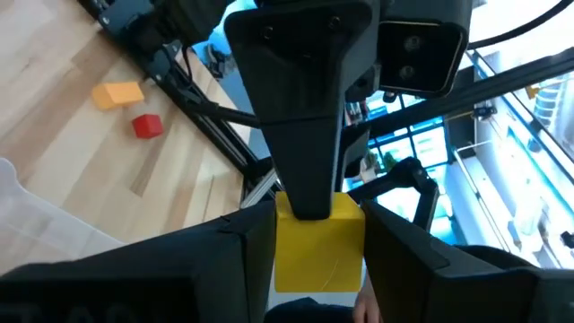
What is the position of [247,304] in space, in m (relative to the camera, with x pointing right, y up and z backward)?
(-0.010, -0.031, -0.064)

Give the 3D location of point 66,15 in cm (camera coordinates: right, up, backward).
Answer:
(-31.1, 20.7, -40.1)

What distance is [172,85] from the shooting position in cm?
53.7

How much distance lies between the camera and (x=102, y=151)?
390mm

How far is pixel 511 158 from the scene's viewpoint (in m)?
4.02

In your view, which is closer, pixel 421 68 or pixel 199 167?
pixel 421 68

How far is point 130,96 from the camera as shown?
428 millimetres

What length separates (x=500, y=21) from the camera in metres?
3.33

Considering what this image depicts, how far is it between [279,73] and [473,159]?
5.06 metres

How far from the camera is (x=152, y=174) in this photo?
45.8cm

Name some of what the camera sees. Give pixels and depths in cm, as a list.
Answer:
- yellow block [318,244]: 10.0 cm

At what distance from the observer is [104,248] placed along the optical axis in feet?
1.15

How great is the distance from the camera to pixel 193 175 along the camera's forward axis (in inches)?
21.64

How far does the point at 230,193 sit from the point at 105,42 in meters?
0.36

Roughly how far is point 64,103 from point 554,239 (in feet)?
16.57

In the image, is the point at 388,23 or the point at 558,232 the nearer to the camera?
the point at 388,23

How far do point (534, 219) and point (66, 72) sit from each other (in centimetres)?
506.5

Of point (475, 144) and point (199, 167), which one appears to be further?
point (475, 144)
